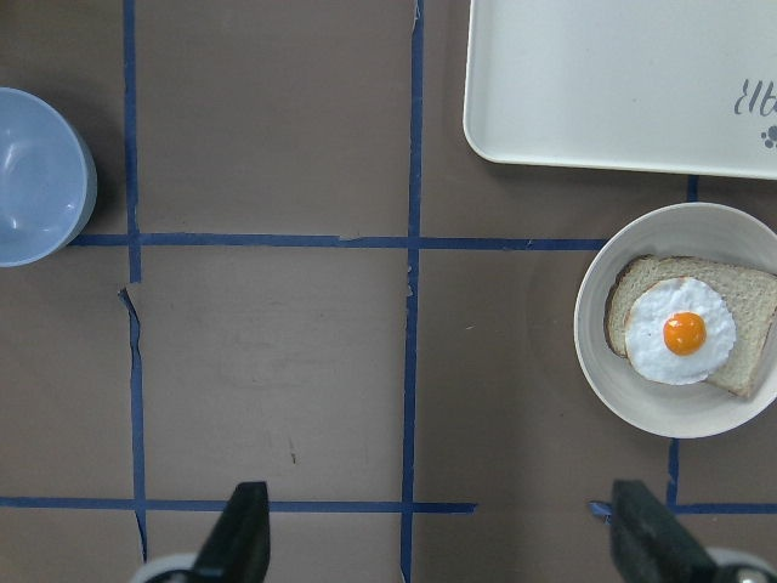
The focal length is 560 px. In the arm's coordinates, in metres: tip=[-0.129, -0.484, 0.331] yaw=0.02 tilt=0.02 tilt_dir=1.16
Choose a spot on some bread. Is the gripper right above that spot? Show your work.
Bread: at (748, 290)
Spot straight below the gripper: (402, 325)
Error right in the image ≈ 0.294 m
Error up in the image ≈ 0.028 m
Image right, in the arm's axes = (cos(yaw), sin(yaw)) = (cos(0.02), sin(0.02)) = (1.000, 0.020)
Image up, in the arm's axes = (-sin(yaw), cos(yaw)) = (-0.020, 1.000)
Move = error right × image right + error up × image up = 0.294 × (1.000, 0.020) + 0.028 × (-0.020, 1.000) = (0.293, 0.034) m
New position = tip + move = (-0.129, -0.484) + (0.293, 0.034) = (0.164, -0.450) m
Distance to move = √(0.293² + 0.034²) = 0.295 m
Lined up (within 0.02 m)? 0.295 ≥ 0.02, so no
